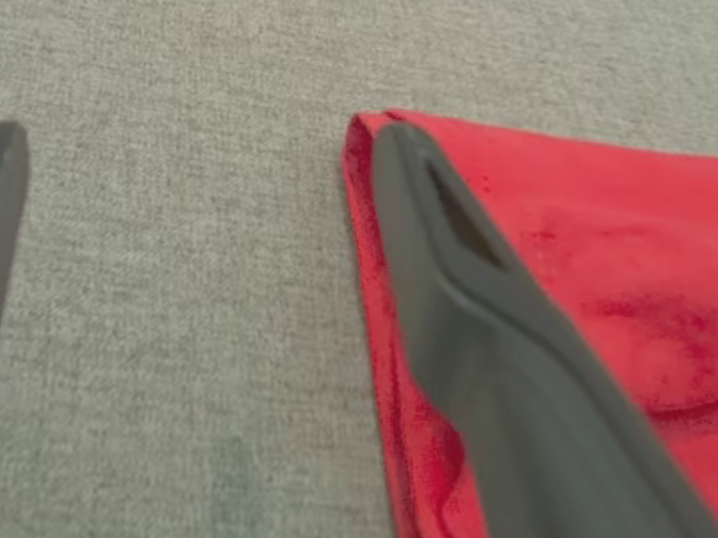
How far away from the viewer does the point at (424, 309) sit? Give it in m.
about 0.090 meters
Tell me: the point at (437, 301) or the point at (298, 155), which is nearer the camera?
the point at (437, 301)
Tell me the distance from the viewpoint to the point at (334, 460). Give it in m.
about 0.159 meters
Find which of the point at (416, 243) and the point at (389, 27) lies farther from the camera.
the point at (389, 27)
